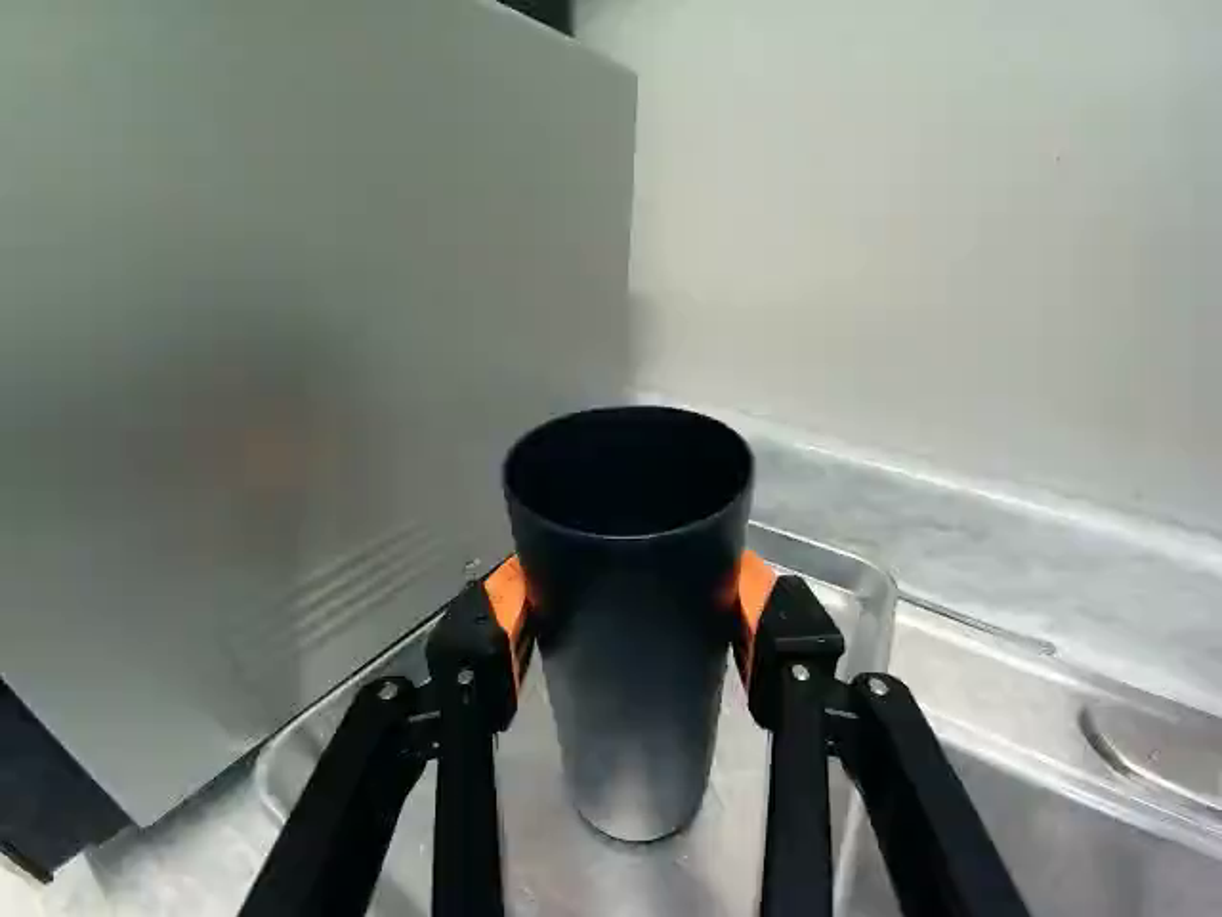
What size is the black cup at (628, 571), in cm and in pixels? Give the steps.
Actual size ≈ 15.8 cm
Edge pixels: (628, 407), (628, 839)
Size in pixels = 839 - 407 = 432 px
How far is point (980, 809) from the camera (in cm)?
22.9
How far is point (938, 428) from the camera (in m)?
0.33
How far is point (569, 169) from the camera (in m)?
0.26
